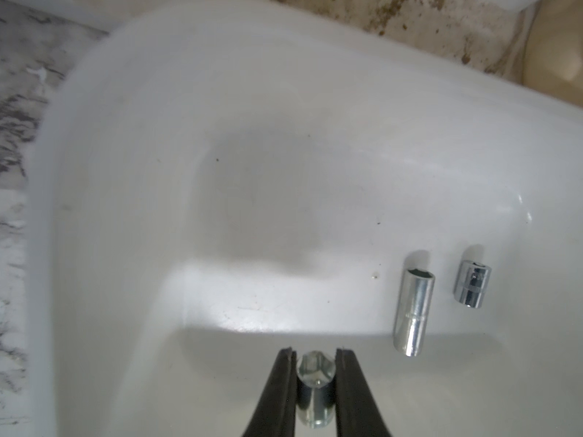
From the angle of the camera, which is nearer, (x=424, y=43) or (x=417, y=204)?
(x=424, y=43)

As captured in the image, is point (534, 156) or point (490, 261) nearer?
point (534, 156)

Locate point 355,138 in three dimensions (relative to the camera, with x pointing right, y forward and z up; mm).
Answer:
(32, 118, 37)

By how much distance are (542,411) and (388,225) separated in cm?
14.2

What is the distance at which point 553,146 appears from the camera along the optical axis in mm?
90

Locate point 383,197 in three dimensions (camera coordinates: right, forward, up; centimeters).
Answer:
(5.2, 13.4, 1.1)

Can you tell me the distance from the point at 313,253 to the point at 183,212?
6.8 cm

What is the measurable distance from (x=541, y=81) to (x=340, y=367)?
15.7 cm

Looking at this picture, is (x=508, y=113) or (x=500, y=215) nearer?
(x=508, y=113)

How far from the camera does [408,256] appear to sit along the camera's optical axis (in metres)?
0.145

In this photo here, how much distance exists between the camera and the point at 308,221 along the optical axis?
0.131 meters

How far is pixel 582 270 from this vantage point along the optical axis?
126mm

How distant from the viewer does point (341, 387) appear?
7.1cm

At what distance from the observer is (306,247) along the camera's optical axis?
13.4 centimetres

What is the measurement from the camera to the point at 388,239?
0.140 m

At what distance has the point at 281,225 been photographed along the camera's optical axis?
0.130 metres

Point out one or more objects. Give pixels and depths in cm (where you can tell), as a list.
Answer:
- white storage box (110, 113)
- small chrome socket (316, 373): 8.2 cm

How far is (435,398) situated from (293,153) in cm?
17.0
